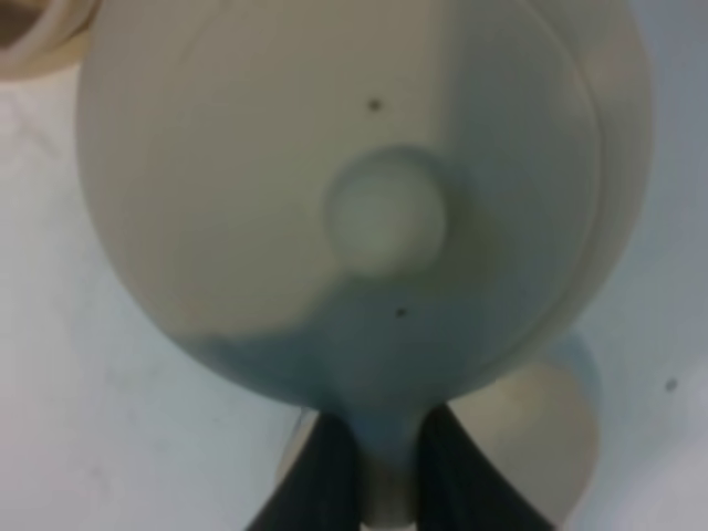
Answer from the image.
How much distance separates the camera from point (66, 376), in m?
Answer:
0.198 metres.
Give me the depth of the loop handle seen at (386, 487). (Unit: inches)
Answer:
4.3 inches.
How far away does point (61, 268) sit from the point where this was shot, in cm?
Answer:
18.5 centimetres.
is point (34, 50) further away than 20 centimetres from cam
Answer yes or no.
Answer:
No.
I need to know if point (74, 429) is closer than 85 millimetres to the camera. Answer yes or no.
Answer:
No.
